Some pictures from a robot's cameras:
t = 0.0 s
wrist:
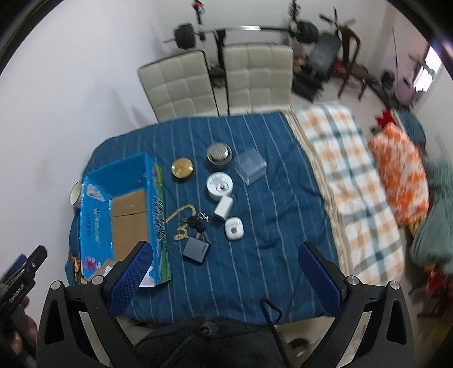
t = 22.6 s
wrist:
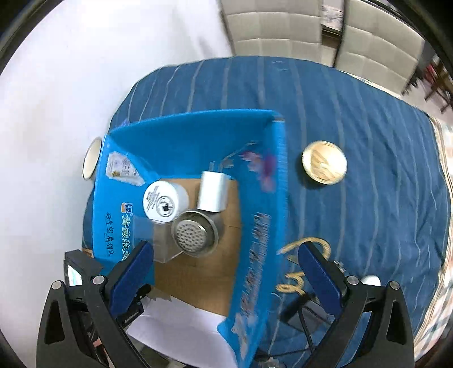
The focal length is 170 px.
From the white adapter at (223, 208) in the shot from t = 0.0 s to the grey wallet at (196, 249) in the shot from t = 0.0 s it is 12.8 centimetres.
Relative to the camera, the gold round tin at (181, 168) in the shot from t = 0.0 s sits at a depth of 52.4 centimetres.
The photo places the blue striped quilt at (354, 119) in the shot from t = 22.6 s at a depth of 23.1 centimetres.
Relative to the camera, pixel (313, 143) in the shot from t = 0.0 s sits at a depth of 52.6 centimetres.
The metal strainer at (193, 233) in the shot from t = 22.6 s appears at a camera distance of 22.9 centimetres.
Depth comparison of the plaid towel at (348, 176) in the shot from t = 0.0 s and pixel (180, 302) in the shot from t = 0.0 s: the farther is the plaid towel at (348, 176) in the shot from t = 0.0 s.
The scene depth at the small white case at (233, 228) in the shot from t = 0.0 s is 44.5 centimetres.
